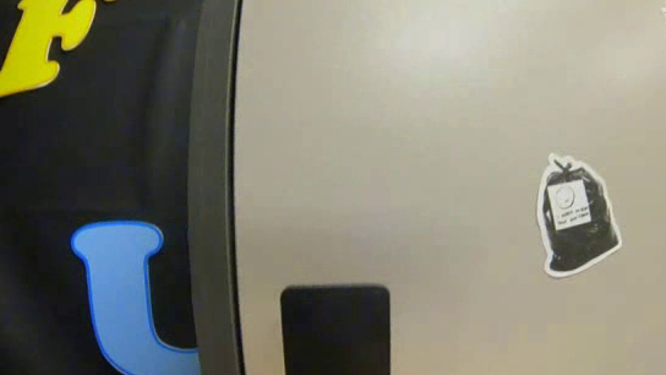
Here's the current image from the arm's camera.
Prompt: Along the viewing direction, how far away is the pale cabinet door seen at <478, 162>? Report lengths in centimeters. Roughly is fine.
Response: It's 14 centimeters away.

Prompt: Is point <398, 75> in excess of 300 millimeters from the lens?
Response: no

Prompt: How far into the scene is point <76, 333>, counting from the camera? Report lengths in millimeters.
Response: I'd estimate 495 millimeters.

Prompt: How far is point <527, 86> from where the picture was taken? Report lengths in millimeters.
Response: Around 142 millimeters.

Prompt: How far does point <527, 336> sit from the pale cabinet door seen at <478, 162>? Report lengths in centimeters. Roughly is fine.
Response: Roughly 8 centimeters.

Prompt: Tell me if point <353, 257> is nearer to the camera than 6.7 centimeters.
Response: no

